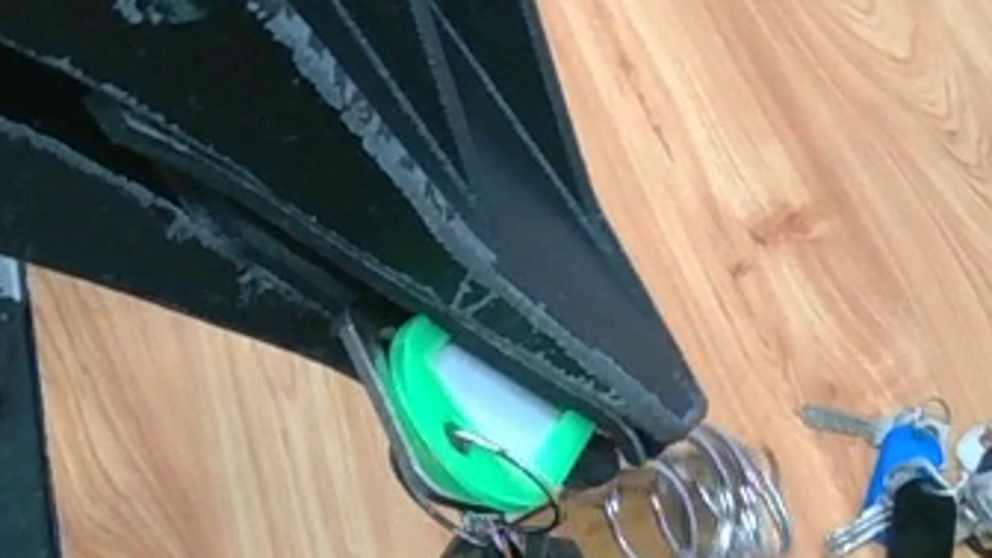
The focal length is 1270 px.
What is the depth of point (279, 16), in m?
0.098
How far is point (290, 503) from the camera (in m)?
0.413
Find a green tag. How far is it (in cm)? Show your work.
Position in the image: (473, 420)
Edge pixels: (383, 373), (561, 485)
Apparent size = √((561 - 383)² + (485 - 373)²) = 210 px
Real size ≈ 2.1 cm
Depth = focal length · real size / apparent size = 1270 · 2.1 / 210 = 12.7 cm
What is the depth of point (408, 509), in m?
0.418
